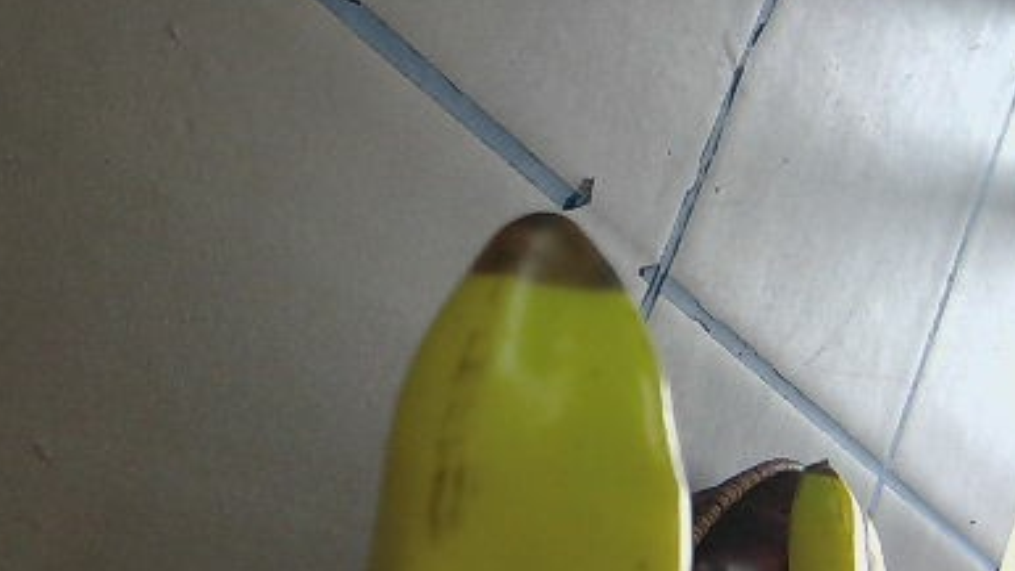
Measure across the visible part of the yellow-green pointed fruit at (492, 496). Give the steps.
Real span ≈ 3.5 cm
Endpoints: (385, 480), (686, 526)
Span in the image = √((686 - 385)² + (526 - 480)²) = 304 px
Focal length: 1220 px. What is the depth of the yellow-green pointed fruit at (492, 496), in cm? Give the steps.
Distance from the camera = focal length × real span / span in the image = 1220 × 3.5 / 304 = 14.0 cm
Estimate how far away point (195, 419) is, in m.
0.385
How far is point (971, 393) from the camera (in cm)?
98.0
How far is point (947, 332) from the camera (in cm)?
91.0
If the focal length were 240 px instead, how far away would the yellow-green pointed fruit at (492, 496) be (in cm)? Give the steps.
Distance from the camera = focal length × real span / span in the image = 240 × 3.5 / 304 = 2.8 cm
